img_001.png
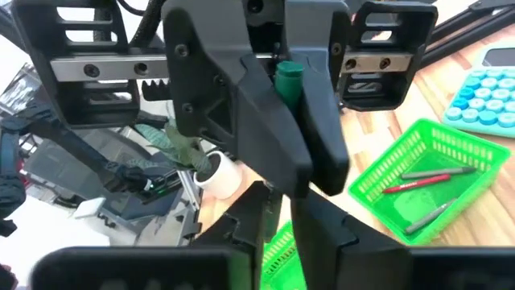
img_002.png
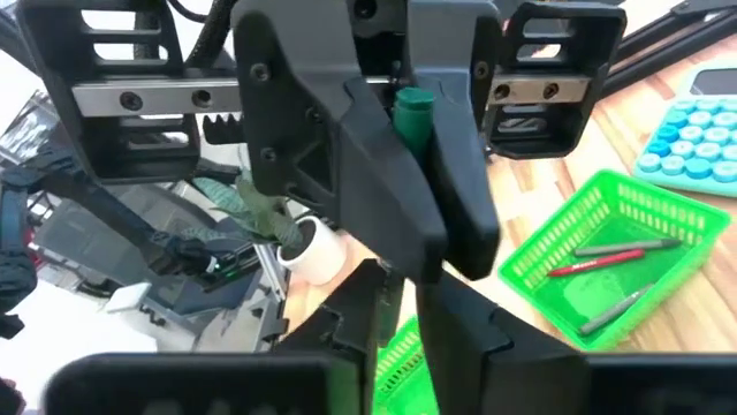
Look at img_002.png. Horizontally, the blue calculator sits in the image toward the right.
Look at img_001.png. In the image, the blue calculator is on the right.
